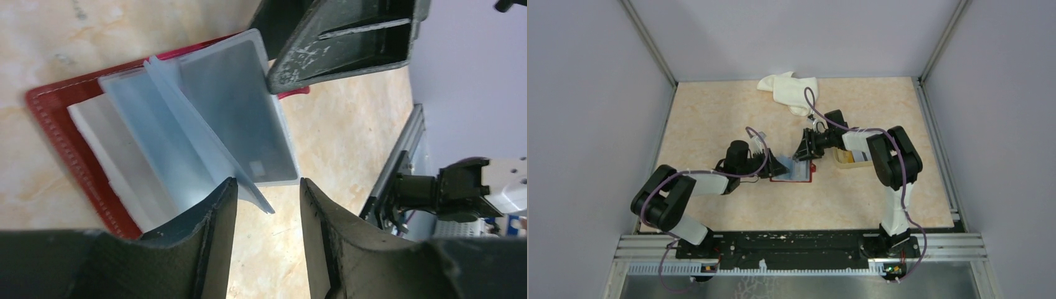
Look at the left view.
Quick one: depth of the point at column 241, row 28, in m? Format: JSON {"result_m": 0.211}
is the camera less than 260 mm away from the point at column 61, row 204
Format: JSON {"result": true}
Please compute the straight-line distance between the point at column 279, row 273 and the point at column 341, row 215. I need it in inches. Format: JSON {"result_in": 7.1}
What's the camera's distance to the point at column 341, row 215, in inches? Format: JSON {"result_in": 3.6}
